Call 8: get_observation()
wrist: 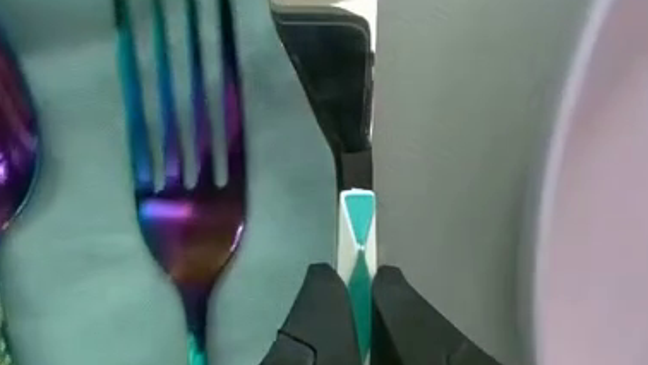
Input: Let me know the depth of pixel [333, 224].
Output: 0.134 metres
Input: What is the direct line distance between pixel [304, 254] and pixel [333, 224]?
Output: 0.010 metres
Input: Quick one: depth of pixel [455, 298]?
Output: 0.139 metres
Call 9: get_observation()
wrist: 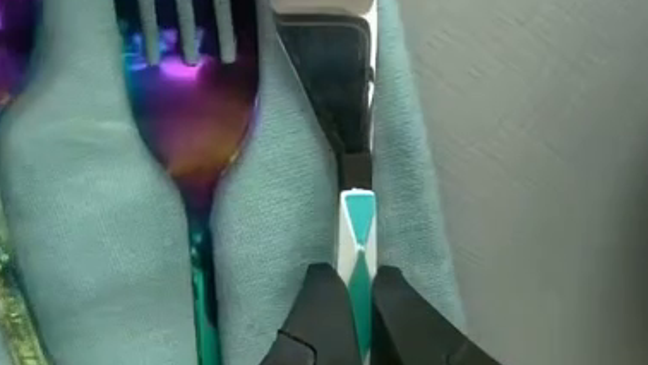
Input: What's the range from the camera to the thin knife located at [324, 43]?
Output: 0.099 metres
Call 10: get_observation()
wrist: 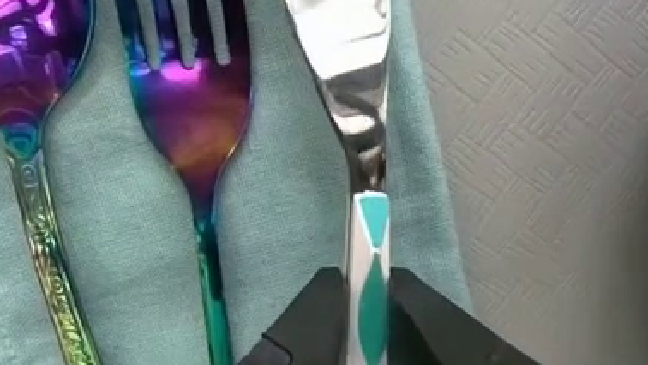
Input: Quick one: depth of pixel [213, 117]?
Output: 0.113 metres
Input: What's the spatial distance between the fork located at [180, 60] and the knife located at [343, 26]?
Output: 0.033 metres
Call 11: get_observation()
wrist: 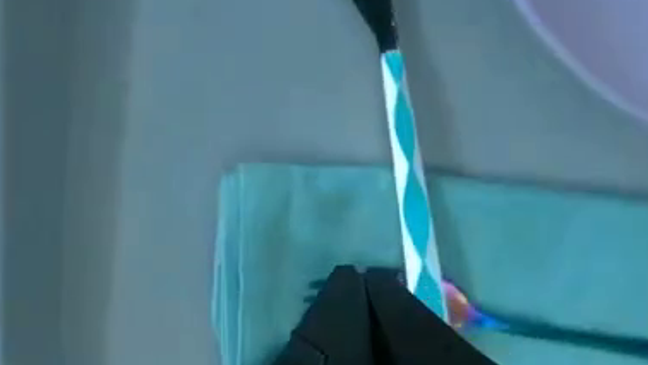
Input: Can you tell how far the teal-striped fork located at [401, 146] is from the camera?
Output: 0.187 metres
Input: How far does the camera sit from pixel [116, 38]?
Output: 0.176 metres
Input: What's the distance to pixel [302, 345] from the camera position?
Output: 0.072 metres
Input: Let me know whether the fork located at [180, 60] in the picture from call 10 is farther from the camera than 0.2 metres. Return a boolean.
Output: false
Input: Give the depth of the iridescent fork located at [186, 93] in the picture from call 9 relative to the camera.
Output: 0.099 metres
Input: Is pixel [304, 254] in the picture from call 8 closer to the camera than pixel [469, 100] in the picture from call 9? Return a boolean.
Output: false
